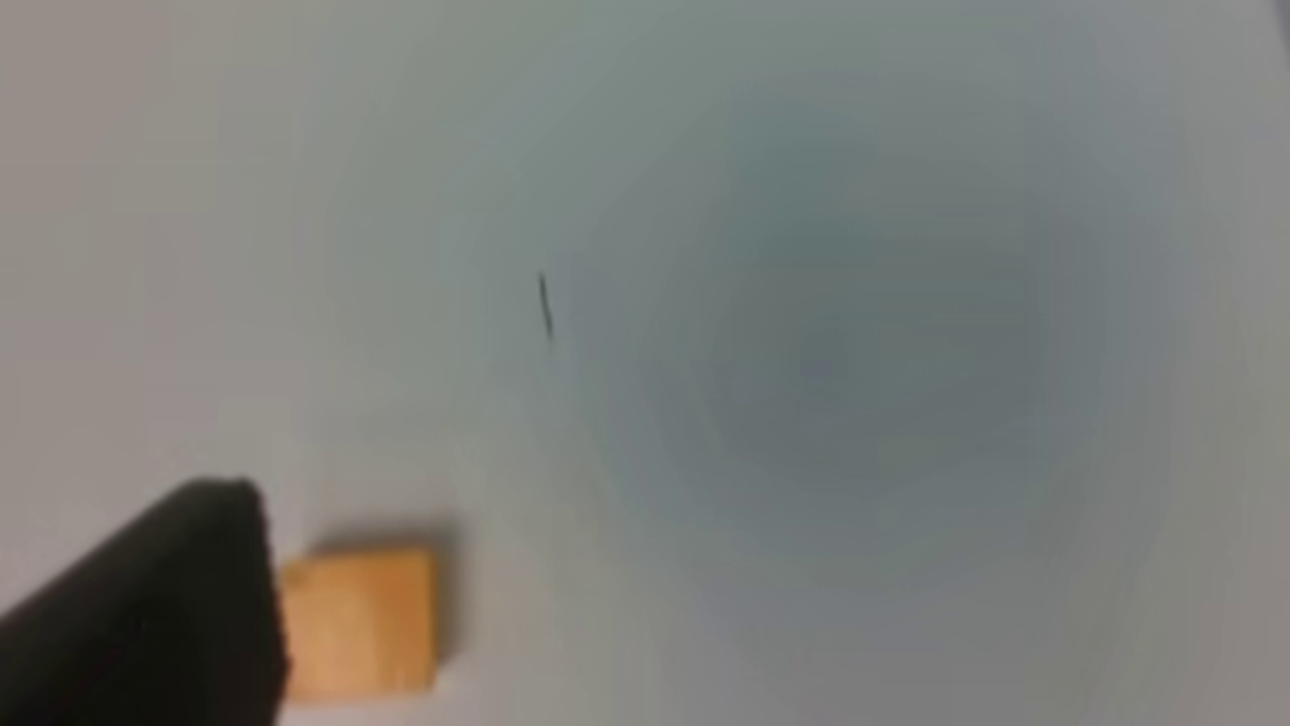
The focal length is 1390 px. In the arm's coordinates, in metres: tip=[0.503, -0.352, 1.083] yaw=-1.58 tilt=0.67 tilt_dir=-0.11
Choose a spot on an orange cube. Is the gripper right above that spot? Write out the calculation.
Orange cube: at (360, 619)
Going straight down, the gripper lands at: (619, 556)
Offset right in the image ≈ -0.071 m
Offset up in the image ≈ -0.016 m
Image right, in the arm's axes = (cos(yaw), sin(yaw)) = (cos(-1.58), sin(-1.58)) = (-0.009, -1.000)
Image up, in the arm's axes = (-sin(yaw), cos(yaw)) = (1.000, -0.009)
Move = offset right · image right + offset up · image up = -0.071 · (-0.009, -1.000) + (-0.016) · (1.000, -0.009) = (-0.015, 0.071) m
Goal = tip + move = (0.503, -0.352) + (-0.015, 0.071) = (0.488, -0.281) m
Length of the move = √((-0.015)² + 0.071²) = 0.073 m
Lined up (within 0.02 m)? 0.073 ≥ 0.02, so no
